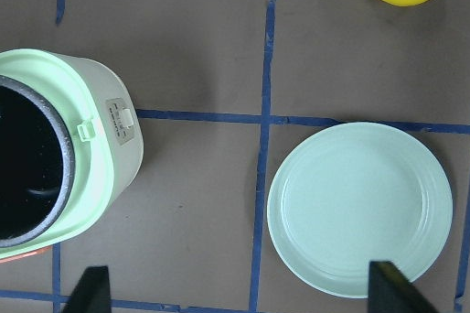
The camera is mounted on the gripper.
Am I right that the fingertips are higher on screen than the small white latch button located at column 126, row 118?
no
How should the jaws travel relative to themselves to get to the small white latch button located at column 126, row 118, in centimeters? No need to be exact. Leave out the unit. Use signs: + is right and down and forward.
-9, -3, +27
